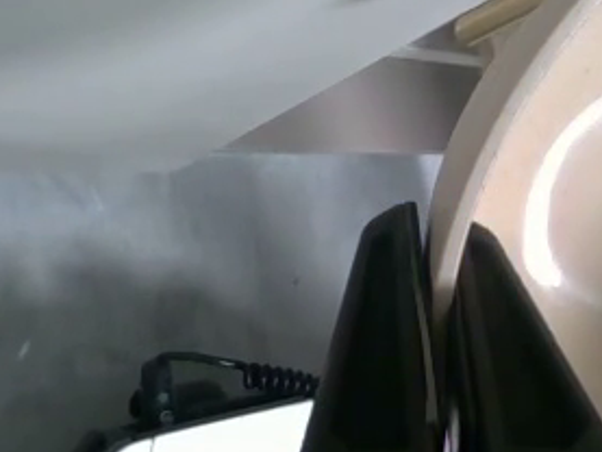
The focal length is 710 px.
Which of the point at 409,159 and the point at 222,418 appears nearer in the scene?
the point at 222,418

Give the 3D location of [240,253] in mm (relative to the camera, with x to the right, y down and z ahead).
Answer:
(-65, 30, 788)

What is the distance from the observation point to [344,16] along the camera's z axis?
0.291m

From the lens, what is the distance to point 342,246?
2.783ft

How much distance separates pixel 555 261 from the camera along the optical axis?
15.0 centimetres

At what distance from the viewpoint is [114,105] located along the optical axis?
40.7 cm

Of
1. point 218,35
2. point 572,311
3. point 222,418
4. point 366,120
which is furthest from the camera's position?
point 366,120

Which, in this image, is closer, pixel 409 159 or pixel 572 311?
pixel 572 311

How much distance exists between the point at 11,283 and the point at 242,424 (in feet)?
0.949

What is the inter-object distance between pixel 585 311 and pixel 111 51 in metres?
0.232

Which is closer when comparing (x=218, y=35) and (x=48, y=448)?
(x=218, y=35)

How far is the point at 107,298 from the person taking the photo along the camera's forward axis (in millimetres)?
722

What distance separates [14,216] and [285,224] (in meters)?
0.280

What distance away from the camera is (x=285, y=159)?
813mm

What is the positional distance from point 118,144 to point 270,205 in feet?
0.970

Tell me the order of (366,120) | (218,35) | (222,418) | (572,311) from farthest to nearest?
(366,120), (222,418), (218,35), (572,311)

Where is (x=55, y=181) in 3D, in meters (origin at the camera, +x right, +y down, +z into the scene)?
(-0.230, -0.041, 0.699)

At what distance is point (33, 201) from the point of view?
69.1cm

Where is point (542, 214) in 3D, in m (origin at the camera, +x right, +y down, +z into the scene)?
(0.052, -0.003, 0.147)

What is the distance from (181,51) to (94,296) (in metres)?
0.448

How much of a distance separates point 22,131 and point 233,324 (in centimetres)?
38.9

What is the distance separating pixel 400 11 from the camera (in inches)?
11.52

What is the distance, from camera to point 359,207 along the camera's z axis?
2.814 ft
